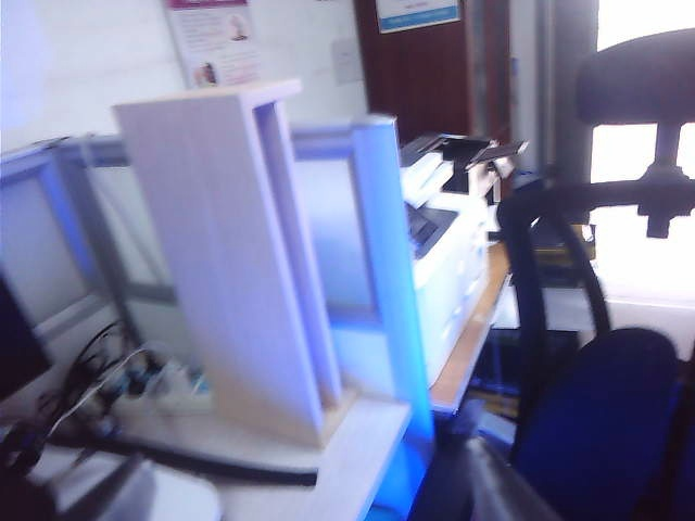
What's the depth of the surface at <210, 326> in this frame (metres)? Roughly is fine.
0.72 m
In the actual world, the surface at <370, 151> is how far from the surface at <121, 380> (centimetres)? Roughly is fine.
62 cm
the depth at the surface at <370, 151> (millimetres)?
614 mm
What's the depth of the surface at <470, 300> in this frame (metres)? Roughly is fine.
1.05 m
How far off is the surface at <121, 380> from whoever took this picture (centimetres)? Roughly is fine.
88 cm
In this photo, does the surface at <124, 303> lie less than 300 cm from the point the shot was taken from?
Yes
